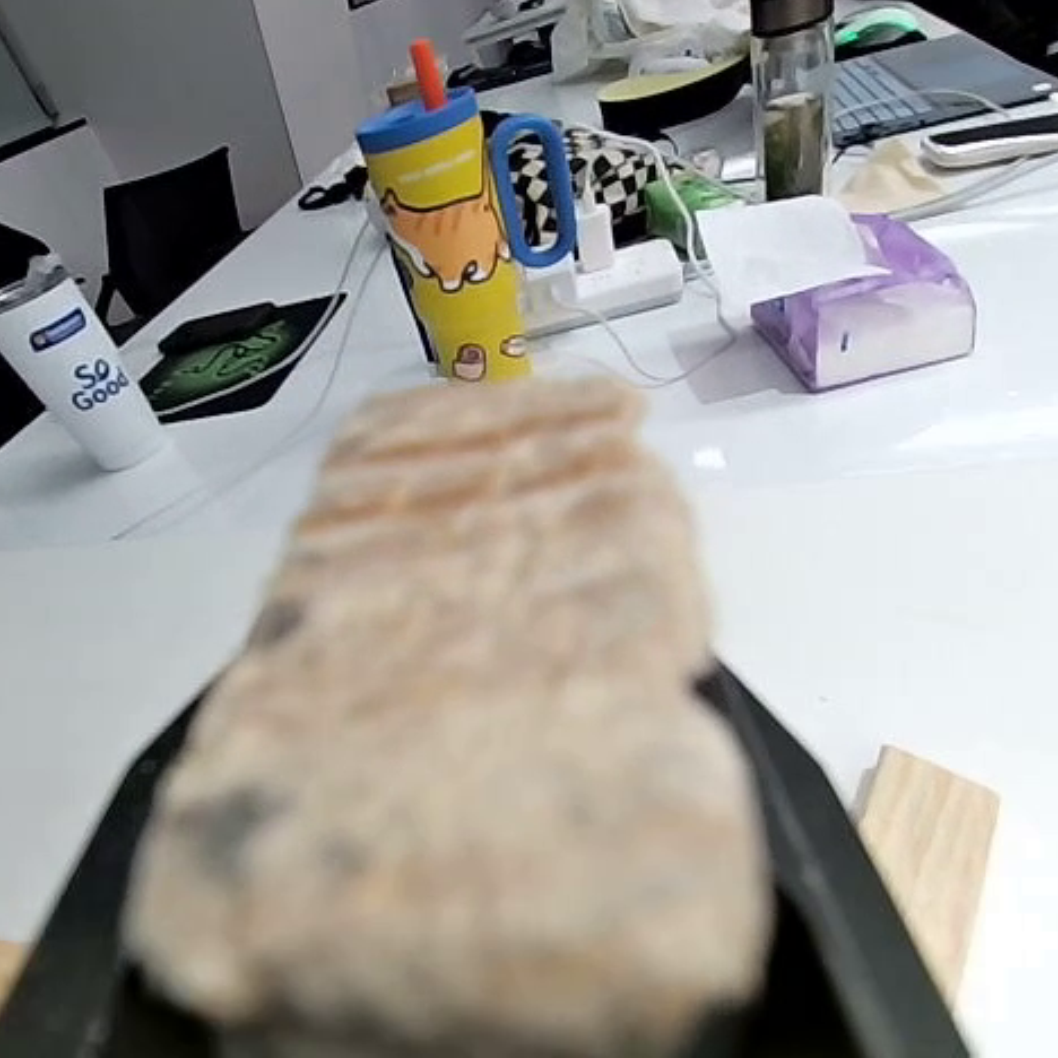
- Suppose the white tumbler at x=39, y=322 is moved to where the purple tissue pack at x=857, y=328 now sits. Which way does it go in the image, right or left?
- right
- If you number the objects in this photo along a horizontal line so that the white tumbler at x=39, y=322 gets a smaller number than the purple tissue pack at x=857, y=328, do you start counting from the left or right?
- left
